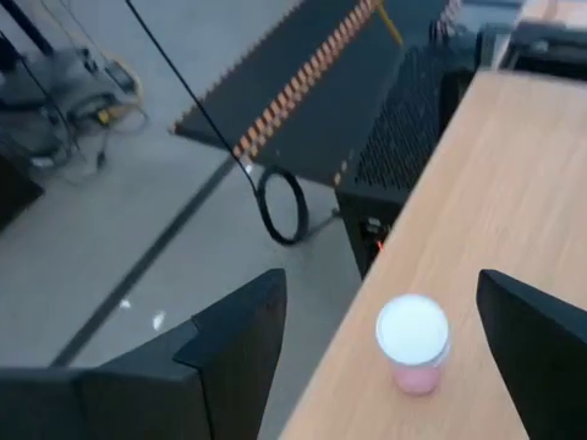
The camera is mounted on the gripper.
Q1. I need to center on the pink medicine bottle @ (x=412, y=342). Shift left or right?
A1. right

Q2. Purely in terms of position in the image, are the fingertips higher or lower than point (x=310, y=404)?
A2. higher

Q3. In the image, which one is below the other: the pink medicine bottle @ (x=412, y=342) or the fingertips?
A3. the pink medicine bottle @ (x=412, y=342)

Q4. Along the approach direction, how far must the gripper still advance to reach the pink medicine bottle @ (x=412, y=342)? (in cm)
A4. 2.4 cm

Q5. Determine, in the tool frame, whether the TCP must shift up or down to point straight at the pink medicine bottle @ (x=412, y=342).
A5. down

